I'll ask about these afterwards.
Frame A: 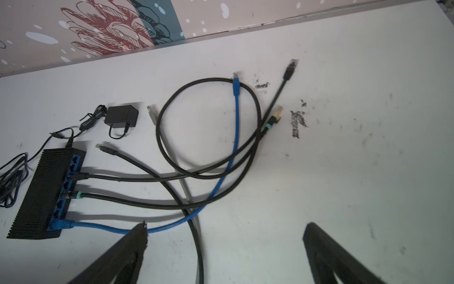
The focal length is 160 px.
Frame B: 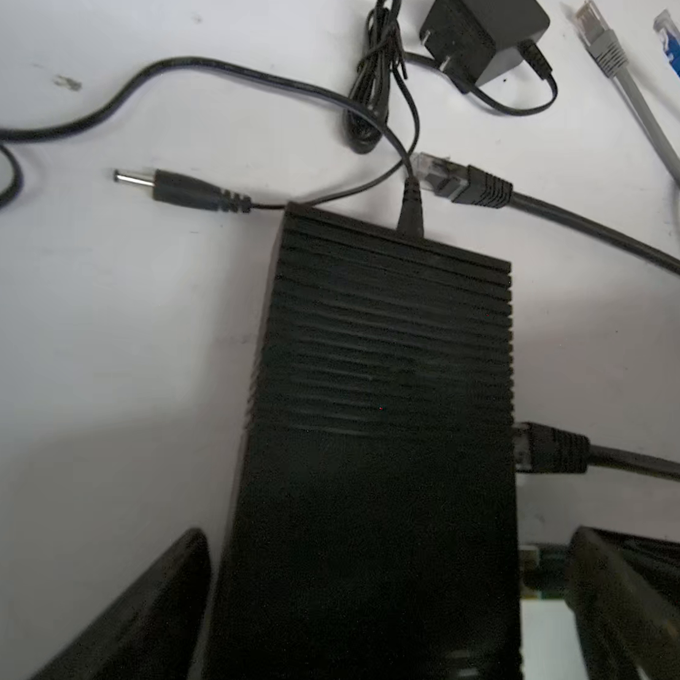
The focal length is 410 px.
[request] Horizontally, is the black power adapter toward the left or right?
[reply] right
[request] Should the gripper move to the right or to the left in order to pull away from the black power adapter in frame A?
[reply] right
